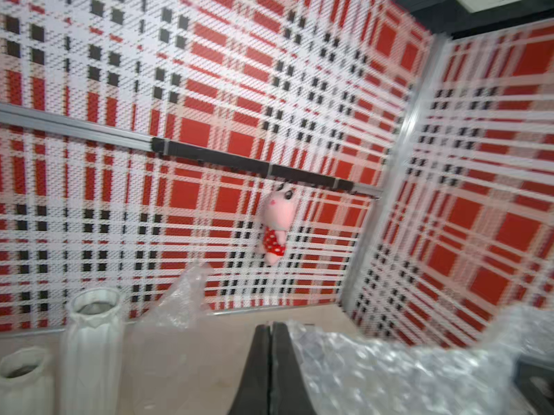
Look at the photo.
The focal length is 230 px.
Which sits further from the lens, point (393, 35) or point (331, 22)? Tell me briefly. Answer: When point (331, 22) and point (393, 35) are compared by camera distance, the farther is point (393, 35).
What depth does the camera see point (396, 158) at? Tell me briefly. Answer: The distance between the lens and point (396, 158) is 83.7 cm.
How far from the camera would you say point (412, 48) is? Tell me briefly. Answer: The z-distance from the camera to point (412, 48) is 72.1 cm.
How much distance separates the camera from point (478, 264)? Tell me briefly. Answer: Along the camera's viewing axis, point (478, 264) is 63.3 cm out.
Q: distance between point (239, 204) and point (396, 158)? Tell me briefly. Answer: The distance of point (239, 204) from point (396, 158) is about 57.6 cm.
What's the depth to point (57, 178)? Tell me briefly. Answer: The camera is separated from point (57, 178) by 45.9 cm.
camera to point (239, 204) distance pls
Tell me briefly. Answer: Along the camera's viewing axis, point (239, 204) is 66.8 cm out.
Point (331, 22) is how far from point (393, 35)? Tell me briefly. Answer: The distance separating point (393, 35) and point (331, 22) is roughly 22.1 cm.
